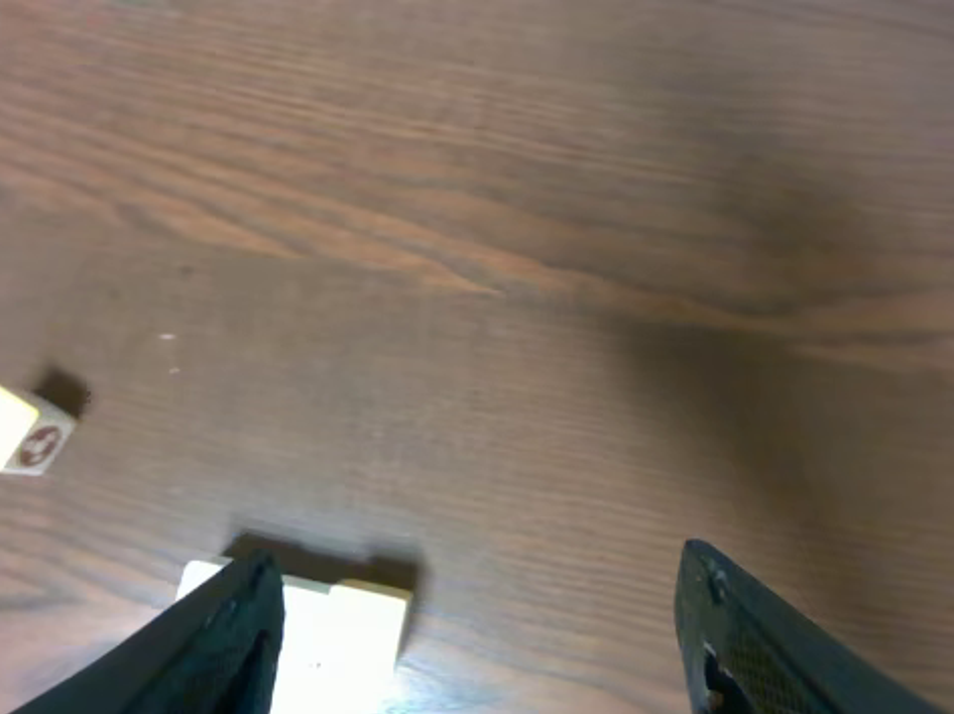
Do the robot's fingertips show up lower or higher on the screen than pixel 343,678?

Higher.

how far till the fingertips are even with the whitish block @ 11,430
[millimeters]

172 millimeters.

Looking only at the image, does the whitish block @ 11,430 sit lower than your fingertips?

No.

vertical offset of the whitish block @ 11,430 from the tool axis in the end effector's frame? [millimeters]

Down by 75 millimeters.

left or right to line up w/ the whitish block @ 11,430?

Left.

